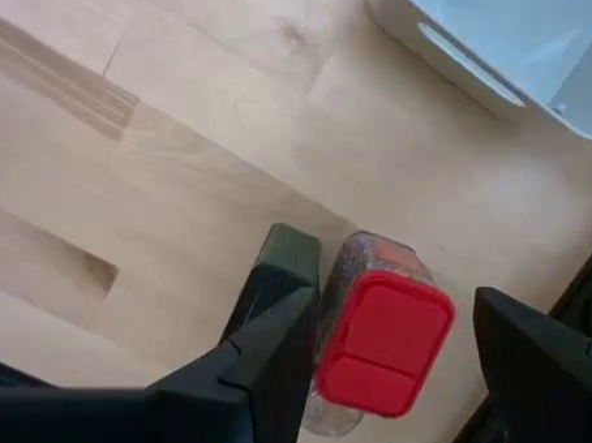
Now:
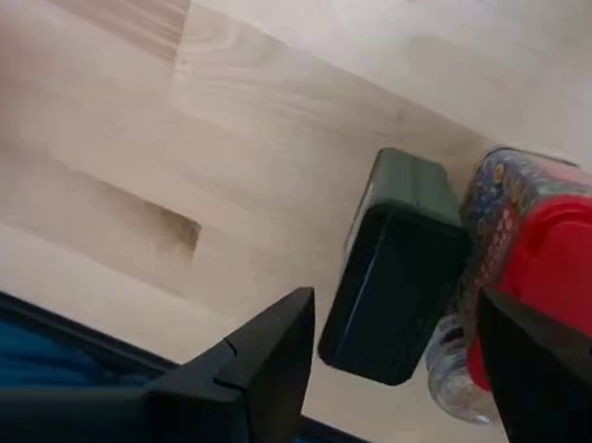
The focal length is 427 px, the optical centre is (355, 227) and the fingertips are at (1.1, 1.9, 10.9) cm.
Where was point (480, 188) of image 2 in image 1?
[343, 259]
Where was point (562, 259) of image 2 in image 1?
[374, 310]
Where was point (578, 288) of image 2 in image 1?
[383, 330]
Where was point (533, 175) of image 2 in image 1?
[369, 254]
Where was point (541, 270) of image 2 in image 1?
[362, 316]
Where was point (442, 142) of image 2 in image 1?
[320, 223]
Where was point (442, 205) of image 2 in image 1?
[307, 268]
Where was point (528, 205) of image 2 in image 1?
[361, 274]
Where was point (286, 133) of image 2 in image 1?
[202, 204]
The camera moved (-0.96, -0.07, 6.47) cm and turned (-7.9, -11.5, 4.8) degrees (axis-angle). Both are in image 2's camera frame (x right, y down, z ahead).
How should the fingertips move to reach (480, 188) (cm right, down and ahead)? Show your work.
Same point in image 1: (343, 259)
Lens distortion: small
With the camera's turn undone = (343, 259) rotated by (7.9, 11.5, -4.8) degrees = (430, 197)
Disparity in x = 430 − 480 = -50 px
Pixels from centre = 430 − 355 = 75 px
Depth = (focal length × move right − pixels from centre × move ahead) / disparity = (427 × (-0.96) − 75 × 6.47) / (-50) = (-409.92 − 485.25) / (-50) = -895.17 / (-50) = 17.9 cm
Right of the camera = (x − centre x) × depth / focal length = (480 − 355) × 17.9 / 427 = 5.2 cm
Down from the camera = (y − centre y) × depth / focal length = (188 − 227) × 17.9 / 427 = -1.6 cm
Offset = (right, down, depth) − fingertips = (5.2, -1.6, 17.9) − (1.1, 1.9, 10.9) = (4.1, -3.5, 7.0) cm
Would closing now pinch that exact spot? no
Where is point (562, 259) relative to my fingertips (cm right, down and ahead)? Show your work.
Same point in image 1: (374, 310)
Lens distortion: small
With the camera's turn undone = (374, 310) rotated by (7.9, 11.5, -4.8) degrees = (465, 246)
Disparity in x = 465 − 562 = -97 px
Pixels from centre = 465 − 355 = 110 px
Depth = (focal length × move right − pixels from centre × move ahead) / disparity = (427 × (-0.96) − 110 × 6.47) / (-97) = (-409.92 − 711.7) / (-97) = -1121.62 / (-97) = 11.6 cm
Right of the camera = (x − centre x) × depth / focal length = (562 − 355) × 11.6 / 427 = 5.6 cm
Down from the camera = (y − centre y) × depth / focal length = (259 − 227) × 11.6 / 427 = 0.9 cm
Offset = (right, down, depth) − fingertips = (5.6, 0.9, 11.6) − (1.1, 1.9, 10.9) = (4.5, -1.0, 0.7) cm
Would closing now pinch that exact spot? maybe
